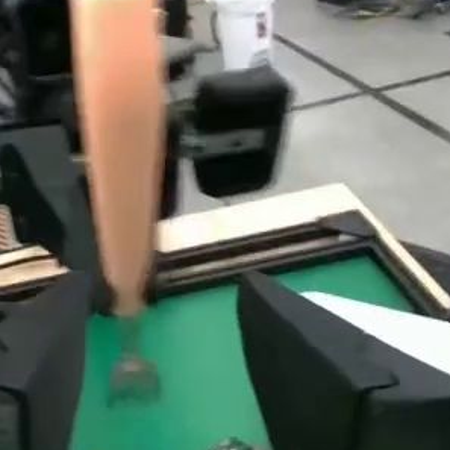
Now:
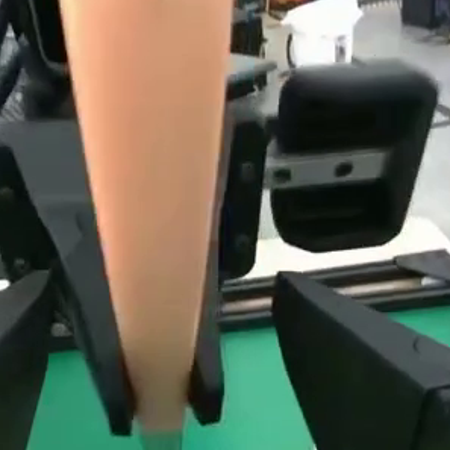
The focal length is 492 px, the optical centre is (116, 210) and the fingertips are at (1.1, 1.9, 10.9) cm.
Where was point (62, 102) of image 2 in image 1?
[44, 104]
